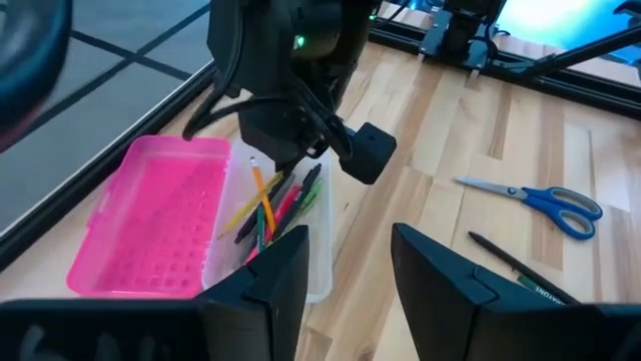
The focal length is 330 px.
Between the surface at column 452, row 260 and the surface at column 130, row 64, which is at greater depth?
=> the surface at column 130, row 64
Give me the depth of the surface at column 130, row 30.
=> The surface at column 130, row 30 sits about 221.2 cm away.
How distant is the surface at column 130, row 30 from the surface at column 511, row 38?
=> Around 241.5 cm.
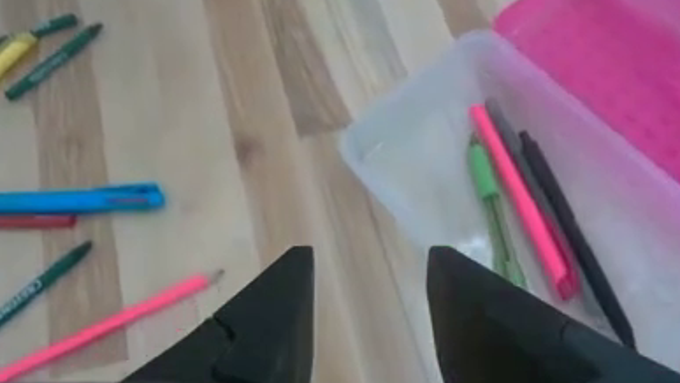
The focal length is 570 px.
Give me the depth of the surface at column 90, row 218.
=> The surface at column 90, row 218 sits about 36.6 cm away.
How distant is the surface at column 90, row 218 from the surface at column 7, row 188?
=> Around 6.5 cm.
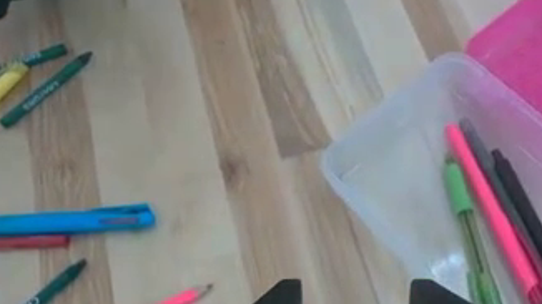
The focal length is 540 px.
Give me the depth of the surface at column 55, row 243.
=> The surface at column 55, row 243 sits about 37.1 cm away.
How distant is the surface at column 383, row 83 from the surface at column 55, row 243?
=> Around 26.2 cm.
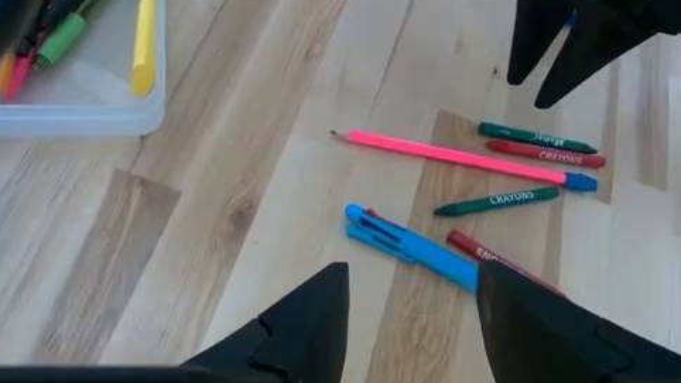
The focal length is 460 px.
Give me the depth of the surface at column 449, row 3.
=> The surface at column 449, row 3 sits about 35.3 cm away.
How distant is the surface at column 449, row 3 from the surface at column 591, row 93?
=> Around 12.9 cm.
